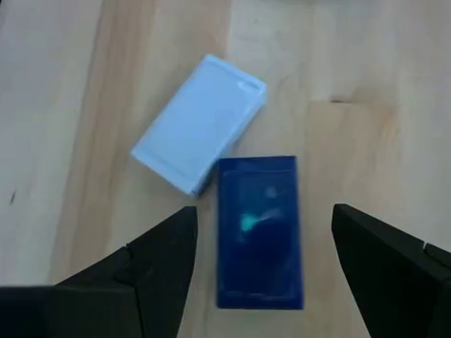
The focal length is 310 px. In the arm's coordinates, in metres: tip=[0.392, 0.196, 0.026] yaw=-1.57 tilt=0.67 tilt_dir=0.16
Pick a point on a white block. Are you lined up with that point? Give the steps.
White block: at (207, 115)
Spot straight below the gripper: (276, 229)
Error right in the picture: about -0.029 m
Error up in the picture: about 0.052 m
Picture right, in the arm's axes = (cos(yaw), sin(yaw)) = (cos(-1.57), sin(-1.57)) = (0.001, -1.000)
Picture up, in the arm's axes = (-sin(yaw), cos(yaw)) = (1.000, 0.001)
Move = error right * picture right + error up * picture up = -0.029 * (0.001, -1.000) + 0.052 * (1.000, 0.001) = (0.052, 0.029) m
New position = tip + move = (0.392, 0.196) + (0.052, 0.029) = (0.444, 0.225) m
Distance to move = sqrt(0.052^2 + 0.029^2) = 0.060 m
Lined up (within 0.02 m)? 0.060 >= 0.02, so no
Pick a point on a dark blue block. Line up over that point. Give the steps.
Dark blue block: at (258, 258)
Spot straight below the gripper: (276, 229)
Error right in the picture: about -0.007 m
Error up in the picture: about -0.011 m
Picture right, in the arm's axes = (cos(yaw), sin(yaw)) = (cos(-1.57), sin(-1.57)) = (0.001, -1.000)
Picture up, in the arm's axes = (-sin(yaw), cos(yaw)) = (1.000, 0.001)
Move = error right * picture right + error up * picture up = -0.007 * (0.001, -1.000) + (-0.011) * (1.000, 0.001) = (-0.011, 0.007) m
New position = tip + move = (0.392, 0.196) + (-0.011, 0.007) = (0.381, 0.203) m
Distance to move = sqrt((-0.011)^2 + 0.007^2) = 0.013 m
Lined up already (within 0.02 m)? 0.013 < 0.02, so yes
